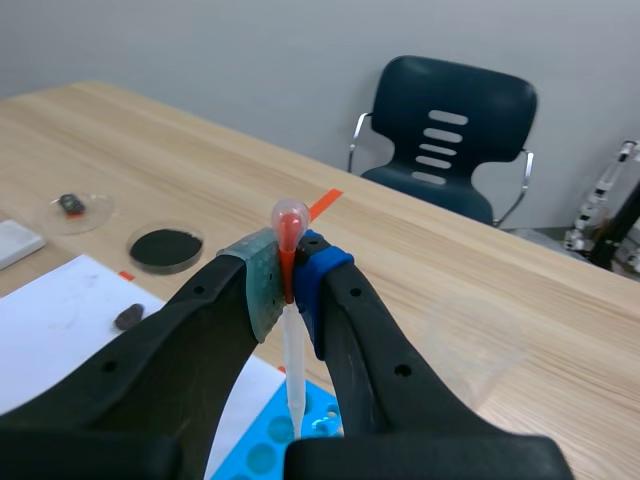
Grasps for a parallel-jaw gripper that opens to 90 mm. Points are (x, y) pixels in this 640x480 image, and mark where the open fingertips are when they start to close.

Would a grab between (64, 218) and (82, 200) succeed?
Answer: Yes

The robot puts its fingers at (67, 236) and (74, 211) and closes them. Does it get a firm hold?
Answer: No

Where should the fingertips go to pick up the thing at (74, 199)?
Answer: [[61, 218], [87, 200]]

